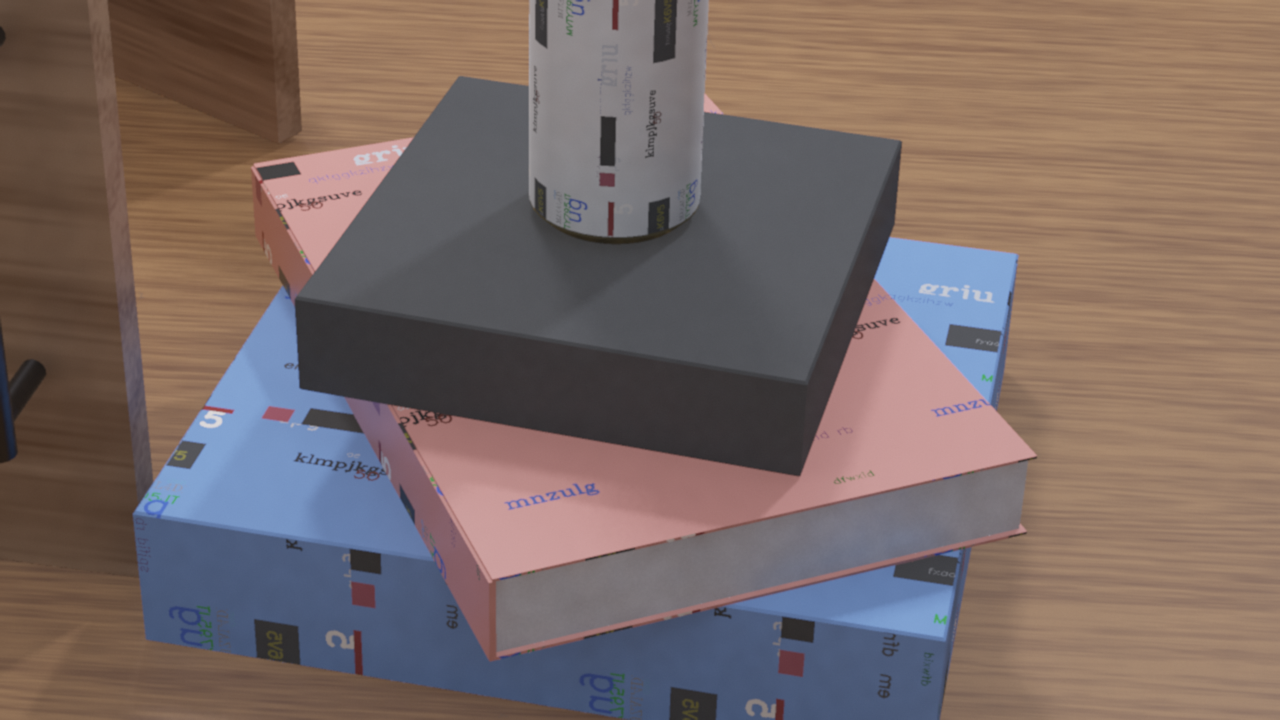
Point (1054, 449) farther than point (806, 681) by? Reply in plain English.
I'd say 148 mm.
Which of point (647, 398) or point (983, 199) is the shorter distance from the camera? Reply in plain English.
That would be point (647, 398).
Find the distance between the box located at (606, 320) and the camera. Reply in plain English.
Close to 743 mm.
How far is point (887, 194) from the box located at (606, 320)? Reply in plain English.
About 129 mm apart.
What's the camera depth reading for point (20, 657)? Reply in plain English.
781 mm, roughly.
